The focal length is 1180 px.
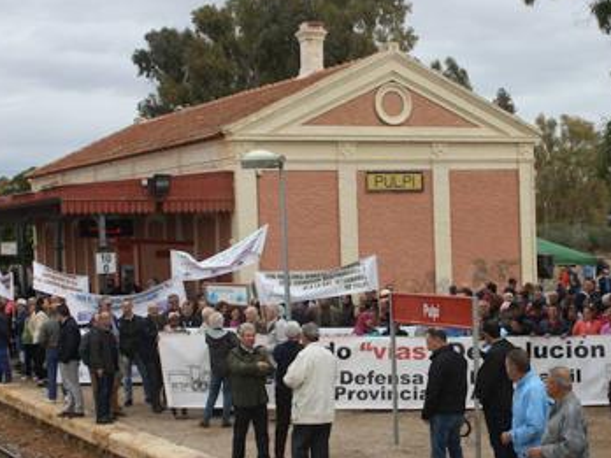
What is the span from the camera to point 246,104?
3599cm

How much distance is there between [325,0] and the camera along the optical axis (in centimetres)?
6229

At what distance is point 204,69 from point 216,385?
154ft

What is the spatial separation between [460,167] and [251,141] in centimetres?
650

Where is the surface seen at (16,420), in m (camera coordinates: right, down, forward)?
(-4.76, 3.16, 19.82)

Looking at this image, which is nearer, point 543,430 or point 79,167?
point 543,430

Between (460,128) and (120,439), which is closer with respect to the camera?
(120,439)

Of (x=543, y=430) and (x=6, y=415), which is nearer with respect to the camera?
(x=543, y=430)

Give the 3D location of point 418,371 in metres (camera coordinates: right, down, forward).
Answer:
(1.52, 1.92, 15.80)

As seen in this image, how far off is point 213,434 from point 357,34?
47336mm

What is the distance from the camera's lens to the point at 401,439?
14.5 meters

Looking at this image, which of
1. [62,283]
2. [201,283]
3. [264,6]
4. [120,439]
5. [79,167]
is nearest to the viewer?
[120,439]

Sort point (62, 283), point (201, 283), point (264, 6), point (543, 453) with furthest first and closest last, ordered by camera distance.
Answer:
1. point (264, 6)
2. point (201, 283)
3. point (62, 283)
4. point (543, 453)

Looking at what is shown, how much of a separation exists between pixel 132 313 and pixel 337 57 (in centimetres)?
4399

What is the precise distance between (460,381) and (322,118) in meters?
22.2

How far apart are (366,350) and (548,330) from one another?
2.79 metres

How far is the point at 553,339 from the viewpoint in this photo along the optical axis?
15.6 metres

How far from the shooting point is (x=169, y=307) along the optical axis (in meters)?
19.0

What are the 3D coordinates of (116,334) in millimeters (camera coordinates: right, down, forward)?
(-2889, 1618, 18308)

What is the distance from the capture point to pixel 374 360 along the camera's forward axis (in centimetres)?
1592

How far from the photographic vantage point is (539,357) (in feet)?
50.7

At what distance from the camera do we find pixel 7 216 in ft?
105

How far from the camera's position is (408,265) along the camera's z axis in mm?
33527
